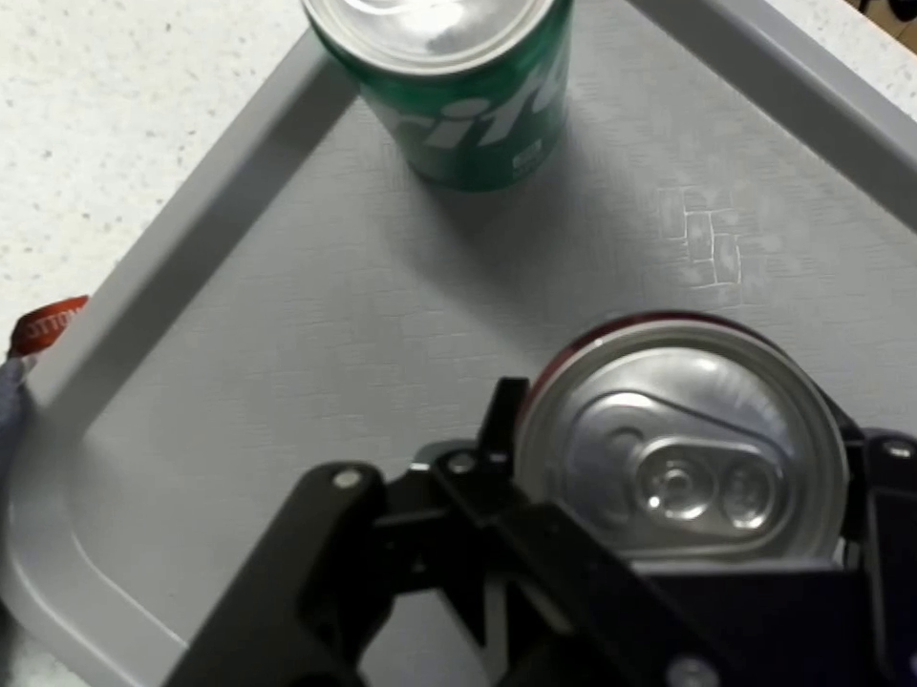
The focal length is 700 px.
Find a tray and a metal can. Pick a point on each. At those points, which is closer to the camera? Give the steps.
Tray: at (298, 335), depth: about 23.7 cm
Metal can: at (680, 445), depth: about 12.6 cm
Depths: 12.6 < 23.7
Answer: metal can
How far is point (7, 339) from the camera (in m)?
0.243
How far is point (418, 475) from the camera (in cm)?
12.5
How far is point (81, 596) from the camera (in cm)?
23.5
